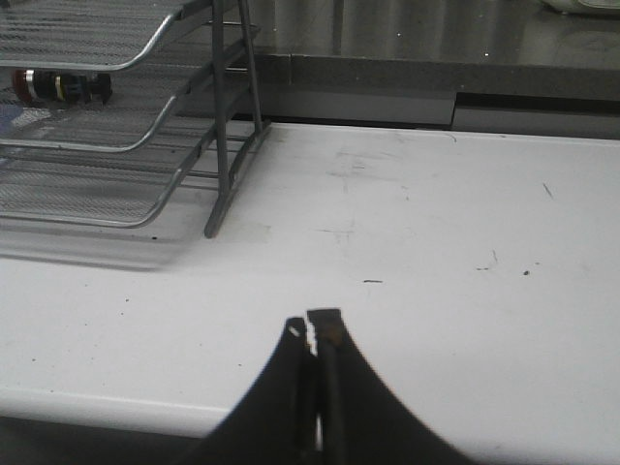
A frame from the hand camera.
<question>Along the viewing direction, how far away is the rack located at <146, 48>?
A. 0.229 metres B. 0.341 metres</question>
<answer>B. 0.341 metres</answer>
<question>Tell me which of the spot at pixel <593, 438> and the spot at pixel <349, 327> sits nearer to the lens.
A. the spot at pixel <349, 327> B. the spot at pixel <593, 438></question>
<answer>B. the spot at pixel <593, 438></answer>
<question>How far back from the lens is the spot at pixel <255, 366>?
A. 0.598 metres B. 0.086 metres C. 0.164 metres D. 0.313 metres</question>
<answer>D. 0.313 metres</answer>
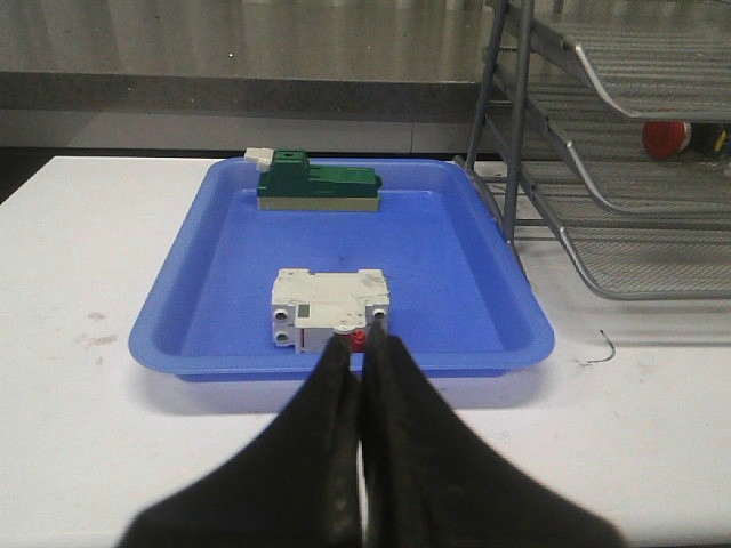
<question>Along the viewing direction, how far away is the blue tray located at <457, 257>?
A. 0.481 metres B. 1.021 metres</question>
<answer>A. 0.481 metres</answer>
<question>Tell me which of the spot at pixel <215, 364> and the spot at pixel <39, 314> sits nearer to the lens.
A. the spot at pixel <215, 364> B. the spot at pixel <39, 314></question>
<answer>A. the spot at pixel <215, 364></answer>
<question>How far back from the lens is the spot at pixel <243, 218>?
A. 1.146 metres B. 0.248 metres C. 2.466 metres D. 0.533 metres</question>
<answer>D. 0.533 metres</answer>
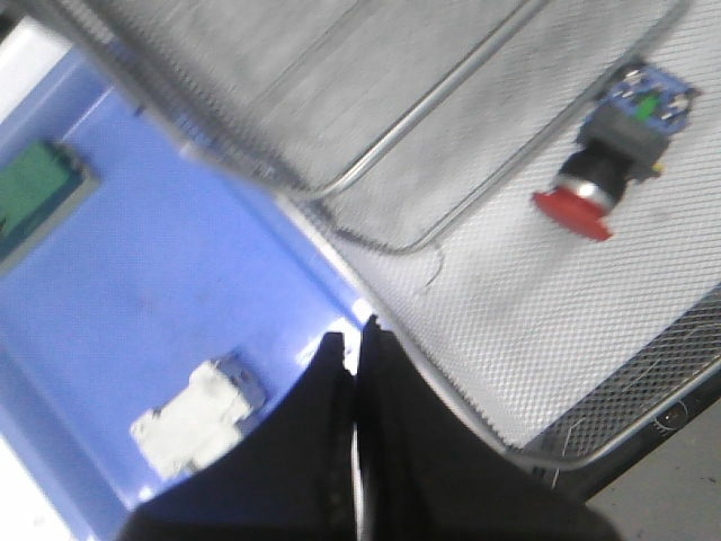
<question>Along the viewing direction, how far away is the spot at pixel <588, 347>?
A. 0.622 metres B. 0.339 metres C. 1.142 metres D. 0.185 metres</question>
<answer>B. 0.339 metres</answer>
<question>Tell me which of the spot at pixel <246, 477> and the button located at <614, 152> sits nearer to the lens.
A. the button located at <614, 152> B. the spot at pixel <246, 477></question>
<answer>B. the spot at pixel <246, 477></answer>
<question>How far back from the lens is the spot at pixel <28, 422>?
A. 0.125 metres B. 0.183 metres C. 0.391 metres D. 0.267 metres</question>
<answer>C. 0.391 metres</answer>
